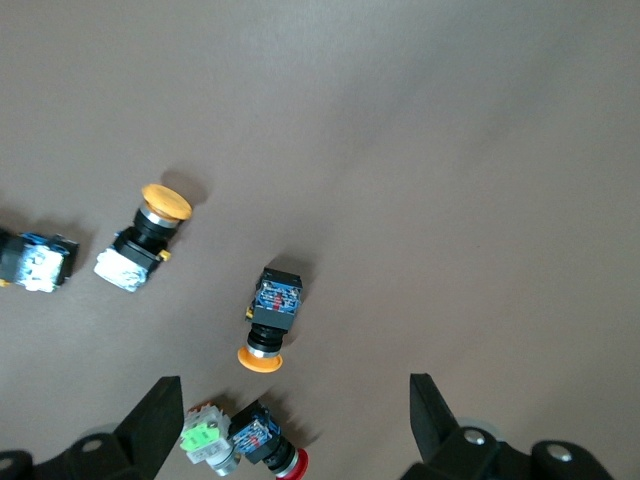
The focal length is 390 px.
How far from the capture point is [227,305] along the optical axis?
337mm

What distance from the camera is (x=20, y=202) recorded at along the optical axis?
0.294 meters

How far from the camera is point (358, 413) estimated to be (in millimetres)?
385

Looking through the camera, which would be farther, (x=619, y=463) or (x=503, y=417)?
(x=619, y=463)

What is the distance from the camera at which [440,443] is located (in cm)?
11.2

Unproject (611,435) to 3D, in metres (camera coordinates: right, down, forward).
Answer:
(0.322, 0.216, 0.428)

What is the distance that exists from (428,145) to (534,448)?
252 mm

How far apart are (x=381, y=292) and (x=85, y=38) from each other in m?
0.298

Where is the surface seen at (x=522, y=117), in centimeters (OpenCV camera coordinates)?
(16.4, -10.1, 31.4)

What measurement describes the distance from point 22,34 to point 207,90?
0.126 m

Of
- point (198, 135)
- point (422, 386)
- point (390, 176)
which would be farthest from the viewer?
point (390, 176)

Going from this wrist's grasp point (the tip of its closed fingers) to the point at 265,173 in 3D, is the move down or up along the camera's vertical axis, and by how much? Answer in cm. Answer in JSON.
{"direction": "up", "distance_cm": 11.4}

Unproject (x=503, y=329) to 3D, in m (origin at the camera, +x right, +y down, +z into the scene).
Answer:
(0.175, 0.085, 0.372)

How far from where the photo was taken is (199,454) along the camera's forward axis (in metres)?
0.341

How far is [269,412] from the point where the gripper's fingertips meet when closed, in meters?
0.234

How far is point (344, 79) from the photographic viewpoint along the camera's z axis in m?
0.292

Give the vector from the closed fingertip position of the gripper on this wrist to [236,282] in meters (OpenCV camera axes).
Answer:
(-0.063, -0.025, 0.167)

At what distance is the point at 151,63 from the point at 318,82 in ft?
0.397

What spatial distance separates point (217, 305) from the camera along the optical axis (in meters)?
0.336

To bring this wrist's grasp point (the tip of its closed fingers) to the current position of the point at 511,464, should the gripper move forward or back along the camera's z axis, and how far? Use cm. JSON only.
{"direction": "back", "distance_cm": 6.4}

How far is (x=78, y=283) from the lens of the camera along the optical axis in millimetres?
317

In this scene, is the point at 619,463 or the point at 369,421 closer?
the point at 369,421

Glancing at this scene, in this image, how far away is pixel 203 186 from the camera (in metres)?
0.305

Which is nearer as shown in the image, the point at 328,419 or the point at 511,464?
the point at 511,464

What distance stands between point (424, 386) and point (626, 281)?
0.349 meters

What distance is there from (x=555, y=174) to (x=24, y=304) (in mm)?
462

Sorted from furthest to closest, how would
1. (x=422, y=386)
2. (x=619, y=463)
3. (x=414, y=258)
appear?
(x=619, y=463) → (x=414, y=258) → (x=422, y=386)
